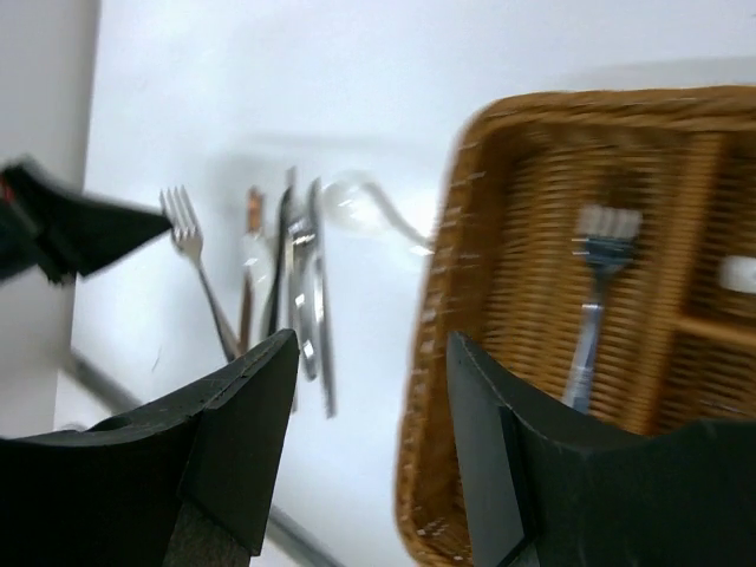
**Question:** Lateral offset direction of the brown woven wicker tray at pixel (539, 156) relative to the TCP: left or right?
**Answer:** Right

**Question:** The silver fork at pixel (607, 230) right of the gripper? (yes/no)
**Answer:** Yes

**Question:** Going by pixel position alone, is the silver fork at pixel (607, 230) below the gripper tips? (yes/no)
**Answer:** No

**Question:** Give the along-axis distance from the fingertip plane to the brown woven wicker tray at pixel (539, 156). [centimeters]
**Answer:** ~16.8 cm

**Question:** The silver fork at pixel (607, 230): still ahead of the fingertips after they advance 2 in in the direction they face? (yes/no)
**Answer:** Yes

